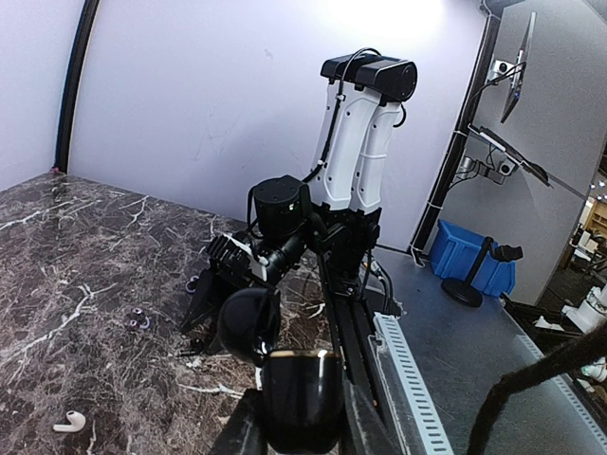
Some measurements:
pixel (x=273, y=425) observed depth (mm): 70
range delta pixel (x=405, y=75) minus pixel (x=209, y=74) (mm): -281
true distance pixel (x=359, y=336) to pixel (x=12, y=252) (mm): 542
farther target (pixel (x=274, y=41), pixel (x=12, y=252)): pixel (x=274, y=41)
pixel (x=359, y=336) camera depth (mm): 459
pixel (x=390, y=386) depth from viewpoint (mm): 367
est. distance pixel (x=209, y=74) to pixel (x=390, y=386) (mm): 724
